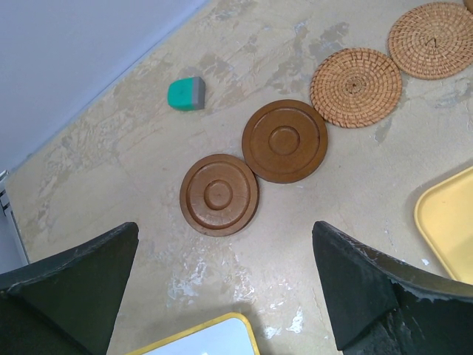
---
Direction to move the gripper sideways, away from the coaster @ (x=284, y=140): left.
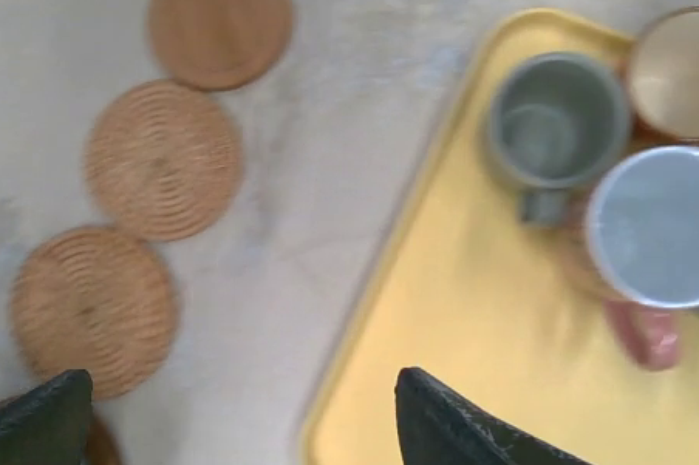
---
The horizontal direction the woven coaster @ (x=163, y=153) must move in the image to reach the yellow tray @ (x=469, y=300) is right.
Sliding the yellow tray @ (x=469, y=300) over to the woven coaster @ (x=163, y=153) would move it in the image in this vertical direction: up.
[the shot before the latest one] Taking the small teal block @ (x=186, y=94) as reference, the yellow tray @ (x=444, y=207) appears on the right side in the photo.
